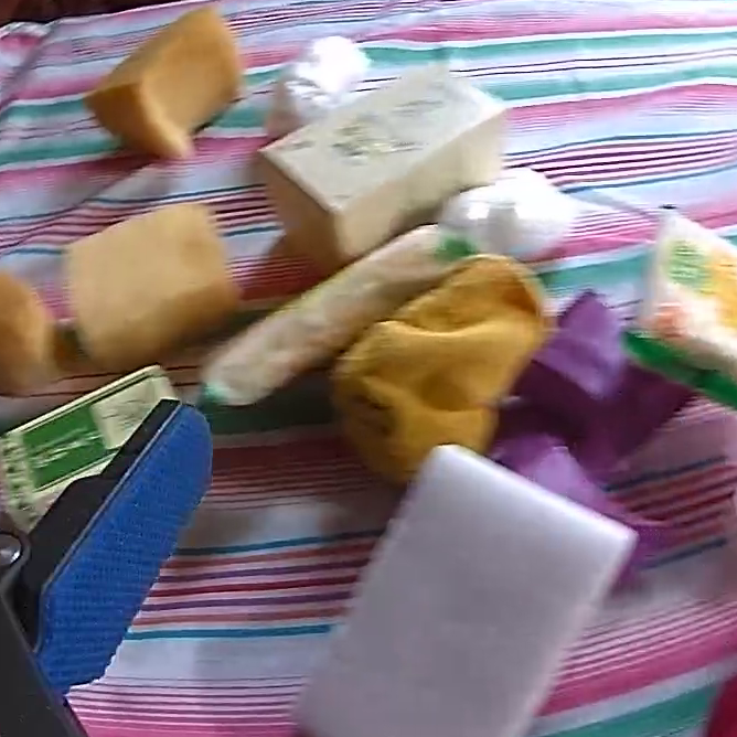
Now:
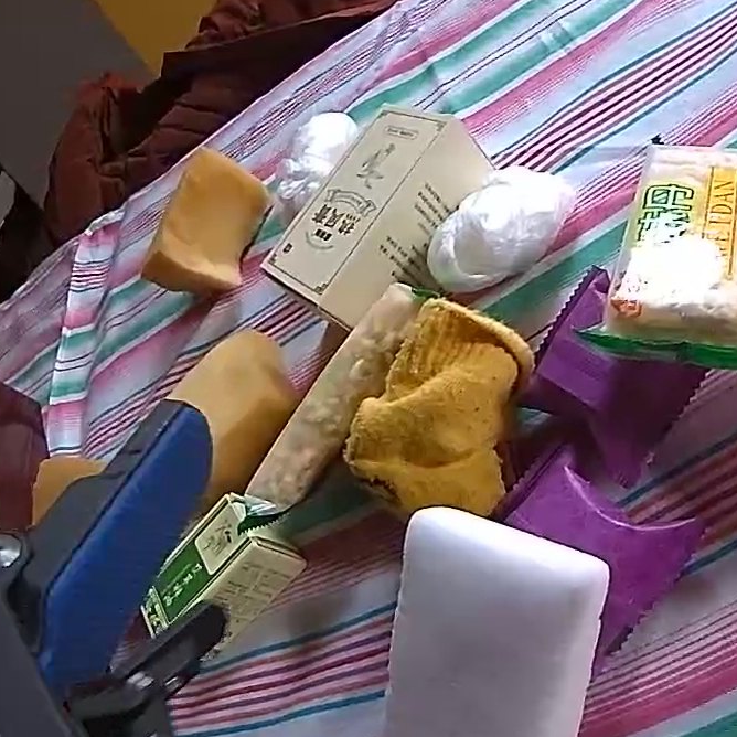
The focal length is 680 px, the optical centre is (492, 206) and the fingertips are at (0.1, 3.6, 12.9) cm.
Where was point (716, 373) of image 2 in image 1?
[700, 406]
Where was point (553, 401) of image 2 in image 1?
[539, 387]
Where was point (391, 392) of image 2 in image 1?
[418, 323]
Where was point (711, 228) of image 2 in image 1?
[718, 293]
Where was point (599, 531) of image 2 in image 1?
[596, 509]
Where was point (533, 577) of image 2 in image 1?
[570, 531]
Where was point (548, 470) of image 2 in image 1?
[532, 446]
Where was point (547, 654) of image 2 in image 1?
[567, 608]
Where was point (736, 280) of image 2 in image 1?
out of view
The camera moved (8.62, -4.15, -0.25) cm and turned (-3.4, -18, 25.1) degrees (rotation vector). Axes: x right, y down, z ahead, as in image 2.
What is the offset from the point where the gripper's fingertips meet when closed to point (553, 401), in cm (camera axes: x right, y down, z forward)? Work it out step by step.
In image 1: (539, 387)
Lens distortion: small
With the camera's turn undone = (539, 387) rotated by (3.4, 18, -25.1) degrees = (829, 271)
Parallax in x = 829 - 553 = 276 px
Pixels from centre = 829 - 492 = 337 px
Depth = (focal length * move right - pixels from centre * move ahead) / parallax = (680 * 8.62 - 337 * (-0.25)) / 276 = (5861.6 - (-84.25)) / 276 = 5945.85 / 276 = 21.5 cm
Right of the camera: about 2.0 cm
Down from the camera: about 6.4 cm
From the fingertips = (right, down, depth) - fingertips = (2.0, 6.4, 21.5) - (0.1, 3.6, 12.9) = (1.9, 2.8, 8.6) cm
Would the fingertips close on that exact spot? no
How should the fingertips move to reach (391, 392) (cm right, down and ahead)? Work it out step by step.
In image 1: (418, 323)
Lens distortion: small
With the camera's turn undone = (418, 323) rotated by (3.4, 18, -25.1) degrees = (676, 259)
Parallax in x = 676 - 391 = 285 px
Pixels from centre = 676 - 492 = 184 px
Depth = (focal length * move right - pixels from centre * move ahead) / parallax = (680 * 8.62 - 184 * (-0.25)) / 285 = (5861.6 - (-46)) / 285 = 5907.6 / 285 = 20.7 cm
Right of the camera: about -3.2 cm
Down from the camera: about 5.9 cm
From the fingertips = (right, down, depth) - fingertips = (-3.2, 5.9, 20.7) - (0.1, 3.6, 12.9) = (-3.3, 2.3, 7.8) cm
Would the fingertips close on that exact spot? no
